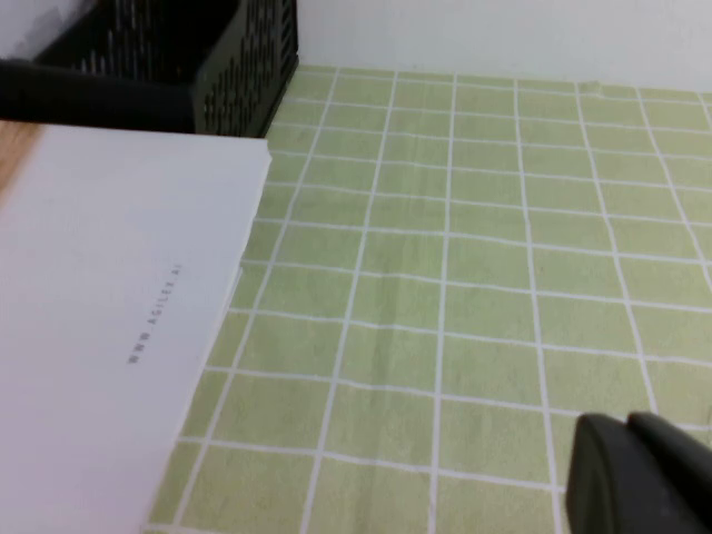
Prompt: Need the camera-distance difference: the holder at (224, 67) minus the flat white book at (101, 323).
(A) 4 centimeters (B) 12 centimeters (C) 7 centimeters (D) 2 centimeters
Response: B

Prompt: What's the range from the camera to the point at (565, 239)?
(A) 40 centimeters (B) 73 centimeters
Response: A

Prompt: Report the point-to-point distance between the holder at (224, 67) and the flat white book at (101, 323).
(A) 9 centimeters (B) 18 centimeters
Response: B

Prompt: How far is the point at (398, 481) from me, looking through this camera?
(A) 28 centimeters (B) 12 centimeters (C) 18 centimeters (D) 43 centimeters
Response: A

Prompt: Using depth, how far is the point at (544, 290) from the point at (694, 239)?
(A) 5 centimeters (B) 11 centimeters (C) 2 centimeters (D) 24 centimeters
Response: B

